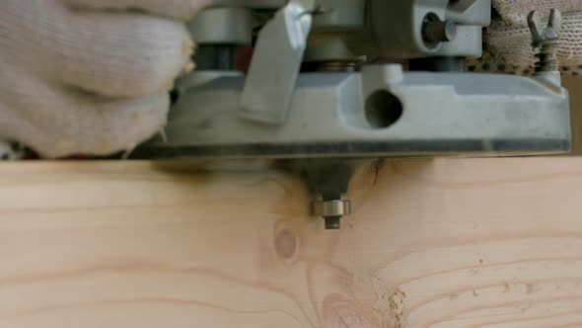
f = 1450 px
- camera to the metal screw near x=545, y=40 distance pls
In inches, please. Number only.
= 20.7
